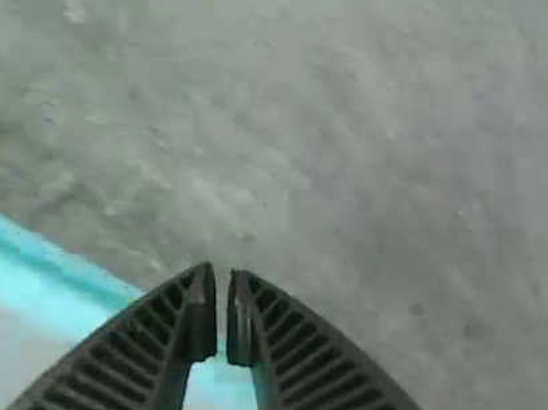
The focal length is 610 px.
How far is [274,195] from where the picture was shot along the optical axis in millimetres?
264

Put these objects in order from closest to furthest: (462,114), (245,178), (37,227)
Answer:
1. (37,227)
2. (245,178)
3. (462,114)

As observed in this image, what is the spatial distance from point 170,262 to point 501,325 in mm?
156

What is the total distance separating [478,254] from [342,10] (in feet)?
0.434

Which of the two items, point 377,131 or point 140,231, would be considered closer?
point 140,231

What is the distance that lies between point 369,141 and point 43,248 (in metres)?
0.148

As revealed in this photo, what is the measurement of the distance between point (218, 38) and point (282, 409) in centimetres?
20.5

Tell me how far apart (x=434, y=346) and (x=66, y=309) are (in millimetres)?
158

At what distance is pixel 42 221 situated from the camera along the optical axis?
23.7 centimetres

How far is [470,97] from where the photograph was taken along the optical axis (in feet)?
0.978

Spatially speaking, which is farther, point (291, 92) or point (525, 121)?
point (525, 121)

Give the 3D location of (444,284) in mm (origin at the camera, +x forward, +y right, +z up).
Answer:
(280, 78, -36)

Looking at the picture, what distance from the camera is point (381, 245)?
274 millimetres

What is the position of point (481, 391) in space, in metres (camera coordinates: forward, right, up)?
(0.277, 0.093, -0.084)

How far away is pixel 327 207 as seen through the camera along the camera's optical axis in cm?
27.0

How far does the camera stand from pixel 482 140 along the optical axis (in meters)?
0.297

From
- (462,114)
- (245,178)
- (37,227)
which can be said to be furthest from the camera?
(462,114)

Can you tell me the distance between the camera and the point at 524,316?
0.289 m

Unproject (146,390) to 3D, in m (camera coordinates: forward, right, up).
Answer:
(0.095, -0.020, -0.029)

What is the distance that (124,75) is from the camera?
0.254m

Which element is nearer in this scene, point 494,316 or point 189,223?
point 189,223

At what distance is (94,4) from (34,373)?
0.494ft

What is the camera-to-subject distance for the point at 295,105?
0.895ft
